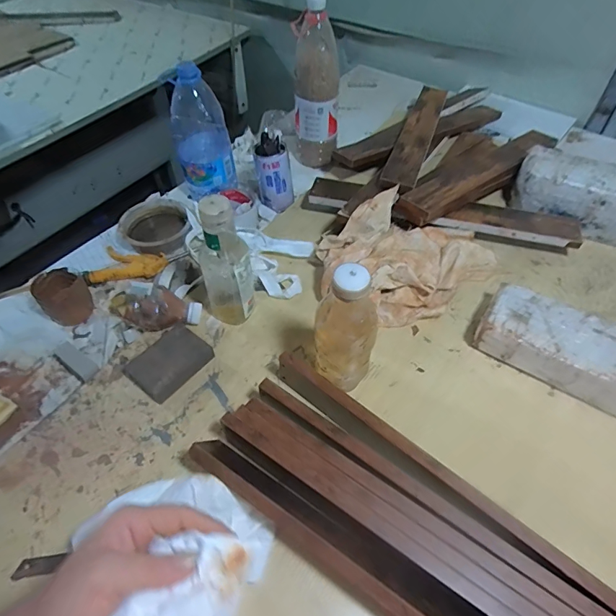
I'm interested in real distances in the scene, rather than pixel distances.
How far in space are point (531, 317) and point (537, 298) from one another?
0.039 metres

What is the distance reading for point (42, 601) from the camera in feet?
0.882

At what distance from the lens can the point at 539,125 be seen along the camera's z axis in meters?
1.022

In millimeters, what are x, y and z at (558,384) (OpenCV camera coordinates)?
(337, 103, 574)

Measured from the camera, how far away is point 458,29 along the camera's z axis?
3.541 feet

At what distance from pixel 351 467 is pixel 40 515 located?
37.3 cm

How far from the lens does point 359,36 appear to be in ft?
3.960

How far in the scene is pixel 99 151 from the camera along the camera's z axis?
5.652 feet

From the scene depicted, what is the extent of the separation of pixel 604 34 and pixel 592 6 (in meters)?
0.062

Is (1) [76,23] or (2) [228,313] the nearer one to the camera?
(2) [228,313]

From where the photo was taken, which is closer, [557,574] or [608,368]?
[557,574]

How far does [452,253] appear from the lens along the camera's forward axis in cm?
69.7

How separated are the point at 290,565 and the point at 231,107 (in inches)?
59.68

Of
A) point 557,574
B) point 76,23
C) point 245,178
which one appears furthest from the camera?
point 76,23

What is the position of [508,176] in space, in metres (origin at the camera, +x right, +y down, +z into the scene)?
(0.383, -0.251, 0.811)

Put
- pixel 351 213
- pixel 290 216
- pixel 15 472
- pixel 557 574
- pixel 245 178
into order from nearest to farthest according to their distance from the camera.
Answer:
pixel 557 574
pixel 15 472
pixel 351 213
pixel 290 216
pixel 245 178

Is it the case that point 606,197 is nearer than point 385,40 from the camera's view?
Yes

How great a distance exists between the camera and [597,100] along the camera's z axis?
979mm

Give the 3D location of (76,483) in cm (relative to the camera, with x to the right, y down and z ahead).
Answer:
(-28.5, 21.7, 52.6)

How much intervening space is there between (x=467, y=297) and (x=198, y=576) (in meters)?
0.561

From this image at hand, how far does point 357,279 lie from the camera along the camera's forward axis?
43.9cm

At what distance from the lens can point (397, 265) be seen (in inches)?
25.34

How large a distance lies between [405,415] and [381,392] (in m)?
0.044
